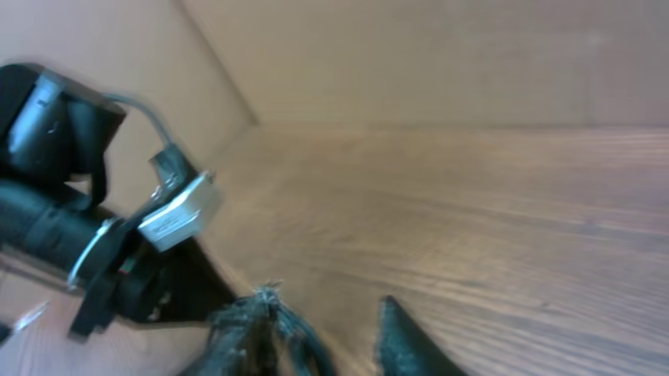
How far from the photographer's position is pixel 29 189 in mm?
226

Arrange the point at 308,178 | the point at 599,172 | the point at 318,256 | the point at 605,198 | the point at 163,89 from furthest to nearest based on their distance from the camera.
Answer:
the point at 163,89 > the point at 308,178 > the point at 318,256 > the point at 599,172 > the point at 605,198

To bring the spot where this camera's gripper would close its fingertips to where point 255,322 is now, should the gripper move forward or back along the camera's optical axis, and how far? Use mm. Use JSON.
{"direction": "back", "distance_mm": 22}

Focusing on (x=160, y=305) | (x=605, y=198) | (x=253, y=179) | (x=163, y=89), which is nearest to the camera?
(x=160, y=305)

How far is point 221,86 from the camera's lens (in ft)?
3.275

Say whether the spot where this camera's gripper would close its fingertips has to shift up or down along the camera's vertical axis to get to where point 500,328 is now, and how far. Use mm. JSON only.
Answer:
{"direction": "down", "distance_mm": 90}

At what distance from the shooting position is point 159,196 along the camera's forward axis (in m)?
0.221

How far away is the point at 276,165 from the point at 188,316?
0.522 metres

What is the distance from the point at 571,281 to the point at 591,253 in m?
0.036

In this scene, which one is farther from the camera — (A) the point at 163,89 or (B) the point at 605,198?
(A) the point at 163,89

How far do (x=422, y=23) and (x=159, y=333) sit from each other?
0.599 meters

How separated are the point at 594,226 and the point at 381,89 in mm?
392

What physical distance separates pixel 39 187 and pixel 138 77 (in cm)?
76.0

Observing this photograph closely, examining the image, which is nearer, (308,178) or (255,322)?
(255,322)

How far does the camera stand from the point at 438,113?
1.839 feet

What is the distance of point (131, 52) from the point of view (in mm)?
850

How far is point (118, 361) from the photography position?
0.509 meters

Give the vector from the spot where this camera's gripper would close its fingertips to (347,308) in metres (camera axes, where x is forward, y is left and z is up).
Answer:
(0.293, -0.018, -0.105)

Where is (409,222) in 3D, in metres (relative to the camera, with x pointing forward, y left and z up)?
(0.441, -0.101, -0.048)

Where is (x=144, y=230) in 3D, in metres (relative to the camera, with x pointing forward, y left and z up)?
(0.218, 0.121, -0.028)

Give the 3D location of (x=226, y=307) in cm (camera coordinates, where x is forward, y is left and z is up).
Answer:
(27.6, 8.6, -9.9)

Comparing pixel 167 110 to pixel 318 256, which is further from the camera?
pixel 167 110

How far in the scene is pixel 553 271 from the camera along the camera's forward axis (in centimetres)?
31.1

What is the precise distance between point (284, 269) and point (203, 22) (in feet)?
2.322

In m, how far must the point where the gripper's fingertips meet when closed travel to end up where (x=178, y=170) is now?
0.173

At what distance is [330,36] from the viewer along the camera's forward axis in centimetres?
60.1

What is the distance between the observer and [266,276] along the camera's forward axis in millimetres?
496
